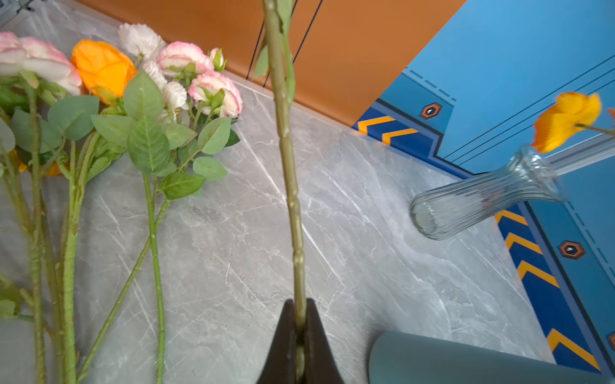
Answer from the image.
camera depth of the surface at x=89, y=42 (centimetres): 23
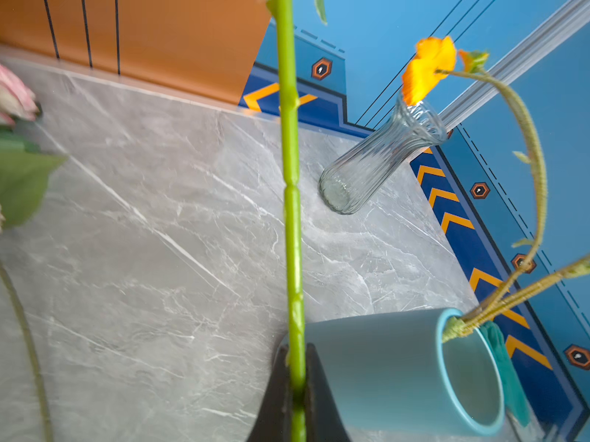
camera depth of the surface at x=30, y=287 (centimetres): 24
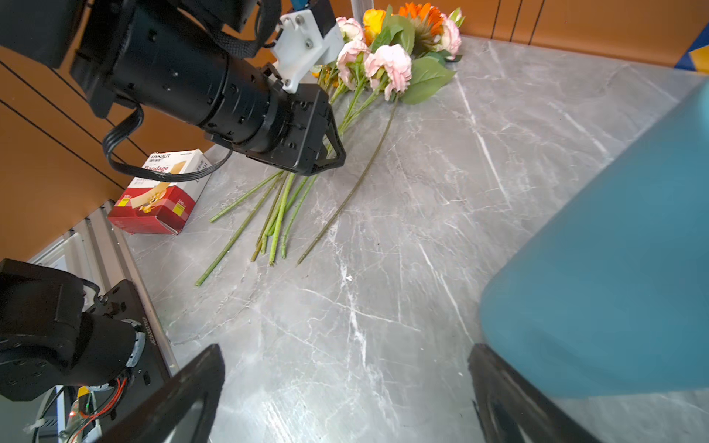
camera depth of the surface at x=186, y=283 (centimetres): 34
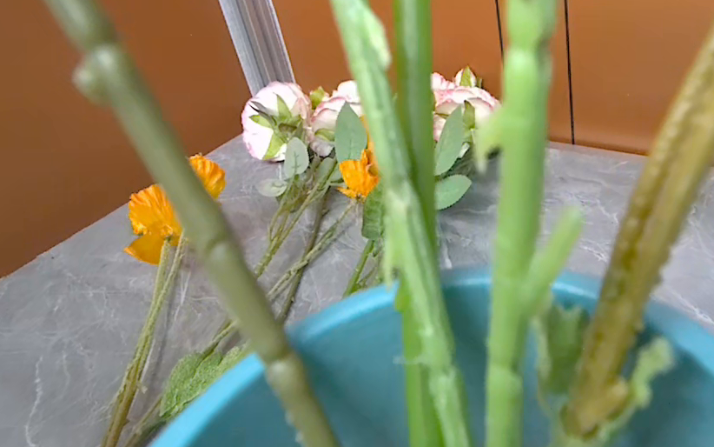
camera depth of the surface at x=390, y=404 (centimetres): 9
